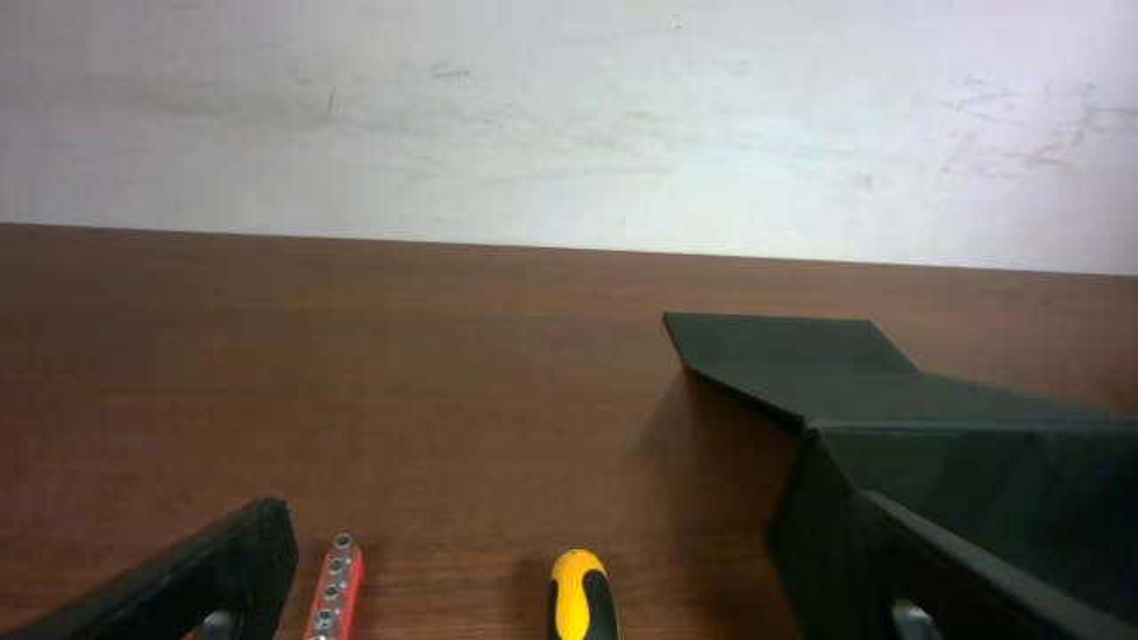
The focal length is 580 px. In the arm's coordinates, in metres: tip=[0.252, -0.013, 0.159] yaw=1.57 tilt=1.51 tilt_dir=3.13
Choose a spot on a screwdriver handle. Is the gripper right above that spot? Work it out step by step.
Screwdriver handle: pixel (582, 610)
Going straight down, the gripper lands: below the picture
Gap right in the picture ≈ 0.019 m
Gap up in the picture ≈ 0.079 m
Picture right, in the arm's axes = (cos(yaw), sin(yaw)) = (cos(1.57), sin(1.57)) = (0.001, 1.000)
Picture up, in the arm's axes = (-sin(yaw), cos(yaw)) = (-1.000, 0.001)
Move = gap right × picture right + gap up × picture up = 0.019 × (0.001, 1.000) + 0.079 × (-1.000, 0.001) = (-0.079, 0.019) m
New position = tip + move = (0.252, -0.013) + (-0.079, 0.019) = (0.173, 0.006) m
Length of the move = √((-0.079)² + 0.019²) = 0.081 m
Lined up (within 0.02 m)? 0.081 ≥ 0.02, so no
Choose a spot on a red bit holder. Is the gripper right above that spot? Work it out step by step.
Red bit holder: pixel (342, 576)
Going straight down, the gripper lands: below the picture
Gap right in the picture ≈ -0.086 m
Gap up in the picture ≈ 0.098 m
Picture right, in the arm's axes = (cos(yaw), sin(yaw)) = (cos(1.57), sin(1.57)) = (0.001, 1.000)
Picture up, in the arm's axes = (-sin(yaw), cos(yaw)) = (-1.000, 0.001)
Move = gap right × picture right + gap up × picture up = -0.086 × (0.001, 1.000) + 0.098 × (-1.000, 0.001) = (-0.098, -0.086) m
New position = tip + move = (0.252, -0.013) + (-0.098, -0.086) = (0.154, -0.099) m
Length of the move = √((-0.098)² + (-0.086)²) = 0.130 m
Lined up (within 0.02 m)? 0.130 ≥ 0.02, so no
